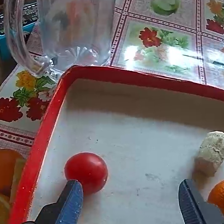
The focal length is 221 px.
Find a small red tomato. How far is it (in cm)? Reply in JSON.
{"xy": [86, 172], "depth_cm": 15.0}
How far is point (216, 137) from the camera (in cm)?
18.2
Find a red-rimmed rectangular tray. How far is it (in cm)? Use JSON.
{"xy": [41, 143], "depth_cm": 16.3}
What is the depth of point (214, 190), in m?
0.161
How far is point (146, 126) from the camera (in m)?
0.212
